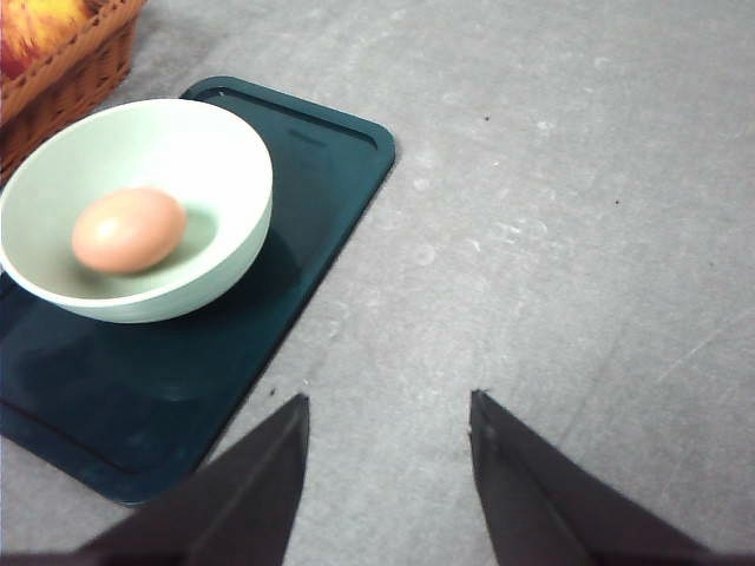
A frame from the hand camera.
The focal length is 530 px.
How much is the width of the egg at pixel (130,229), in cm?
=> 5.8
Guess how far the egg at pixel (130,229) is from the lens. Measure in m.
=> 0.269
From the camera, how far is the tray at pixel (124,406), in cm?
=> 26.6
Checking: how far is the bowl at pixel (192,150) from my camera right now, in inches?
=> 12.1
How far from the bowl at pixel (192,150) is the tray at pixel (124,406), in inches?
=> 5.7
